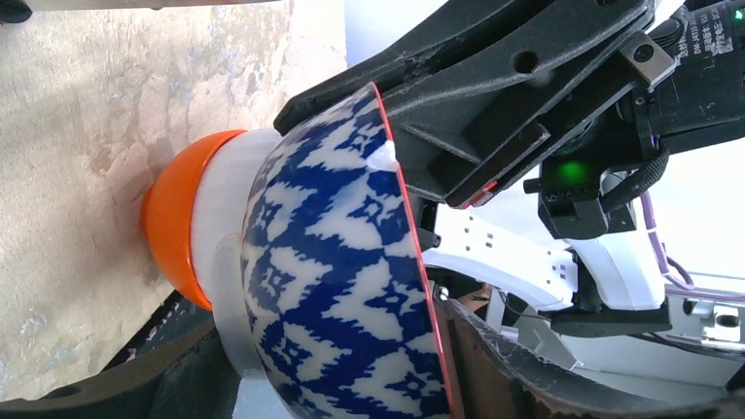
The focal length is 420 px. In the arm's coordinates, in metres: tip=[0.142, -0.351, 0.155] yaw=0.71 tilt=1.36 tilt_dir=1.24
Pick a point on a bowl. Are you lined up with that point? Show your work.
Bowl: at (334, 276)
Spot straight below the gripper: (18, 266)
Error right in the image ≈ -0.051 m, after correcting for the viewing angle (in raw pixels, the point is right of the landing spot)
Error up in the image ≈ 0.034 m, after correcting for the viewing angle (in raw pixels, the point is below the landing spot)
Image right, in the arm's axes = (cos(yaw), sin(yaw)) = (cos(0.71), sin(0.71)) = (0.758, 0.652)
Image up, in the arm's axes = (-sin(yaw), cos(yaw)) = (-0.652, 0.758)
Move = error right * image right + error up * image up = -0.051 * (0.758, 0.652) + 0.034 * (-0.652, 0.758) = (-0.061, -0.007) m
New position = tip + move = (0.142, -0.351) + (-0.061, -0.007) = (0.081, -0.358) m
Distance to move = sqrt((-0.061)^2 + (-0.007)^2) = 0.061 m
Lined up (within 0.02 m)? 0.061 >= 0.02, so no
